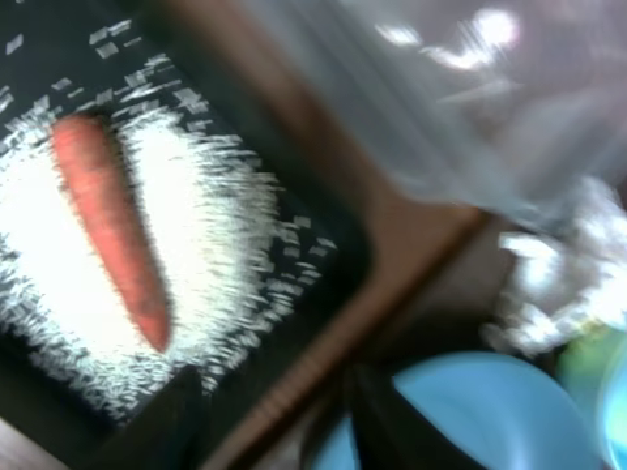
Would a leftward move of the gripper carry it away from the carrot?
No
Does the distance from the fingertips to the light-blue bowl at pixel (487, 398), in a straight line, come to more than 48 centimetres?
No
vertically in the picture, does the carrot go down or up to reach the light-blue bowl at pixel (487, 398)?
Down
Moving forward 6 centimetres, would the gripper's fingertips go farther than the carrot?
No
